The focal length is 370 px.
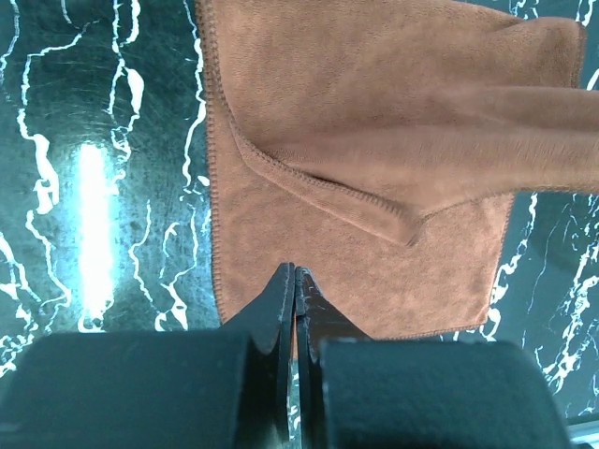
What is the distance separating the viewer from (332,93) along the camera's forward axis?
0.275 metres

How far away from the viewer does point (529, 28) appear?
0.958ft

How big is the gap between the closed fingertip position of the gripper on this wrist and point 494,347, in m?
0.118

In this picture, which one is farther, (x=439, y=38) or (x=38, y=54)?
(x=439, y=38)

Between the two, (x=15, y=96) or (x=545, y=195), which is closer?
(x=15, y=96)

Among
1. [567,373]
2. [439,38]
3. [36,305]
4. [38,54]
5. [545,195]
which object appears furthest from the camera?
[545,195]

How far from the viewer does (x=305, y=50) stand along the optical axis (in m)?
0.264

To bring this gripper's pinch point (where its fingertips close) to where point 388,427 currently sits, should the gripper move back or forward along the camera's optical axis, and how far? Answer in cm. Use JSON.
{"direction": "back", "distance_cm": 11.1}

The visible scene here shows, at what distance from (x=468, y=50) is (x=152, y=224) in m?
0.282

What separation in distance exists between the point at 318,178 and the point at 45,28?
0.652 feet

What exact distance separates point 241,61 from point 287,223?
0.125 m

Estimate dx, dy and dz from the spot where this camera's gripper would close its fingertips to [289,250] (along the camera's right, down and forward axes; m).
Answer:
(-0.007, -0.001, 0.156)

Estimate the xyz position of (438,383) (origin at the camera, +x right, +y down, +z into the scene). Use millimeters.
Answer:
(12, 14, 32)

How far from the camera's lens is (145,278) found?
10.99 inches

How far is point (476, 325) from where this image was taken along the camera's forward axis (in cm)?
39.5

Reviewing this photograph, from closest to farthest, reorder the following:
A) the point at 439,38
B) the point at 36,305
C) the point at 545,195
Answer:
the point at 36,305
the point at 439,38
the point at 545,195

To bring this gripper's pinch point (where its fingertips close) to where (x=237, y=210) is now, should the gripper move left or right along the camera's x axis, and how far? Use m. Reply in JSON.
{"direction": "left", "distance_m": 0.047}

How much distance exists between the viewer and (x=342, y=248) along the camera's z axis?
31.8cm

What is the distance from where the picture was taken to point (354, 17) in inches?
10.53

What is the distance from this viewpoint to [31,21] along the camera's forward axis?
0.706 feet

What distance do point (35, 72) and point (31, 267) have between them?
0.130m

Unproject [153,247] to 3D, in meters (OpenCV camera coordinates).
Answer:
(-0.111, 0.015, 0.274)

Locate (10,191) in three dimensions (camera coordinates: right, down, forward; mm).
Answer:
(-190, -24, 237)

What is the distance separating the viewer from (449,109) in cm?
28.4

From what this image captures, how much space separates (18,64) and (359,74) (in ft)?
0.739

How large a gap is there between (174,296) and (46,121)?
0.150 metres

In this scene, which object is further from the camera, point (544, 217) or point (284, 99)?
point (544, 217)
